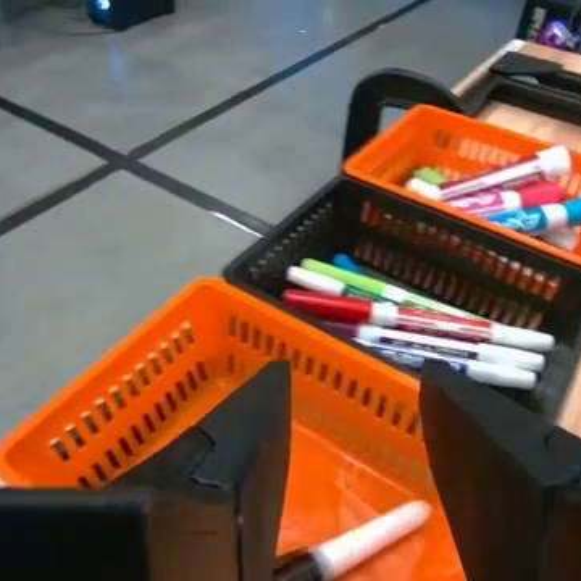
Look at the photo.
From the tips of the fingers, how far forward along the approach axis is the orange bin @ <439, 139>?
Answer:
11.6 inches
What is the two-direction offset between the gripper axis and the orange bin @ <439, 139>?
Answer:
right by 3.2 inches / up by 1.3 inches
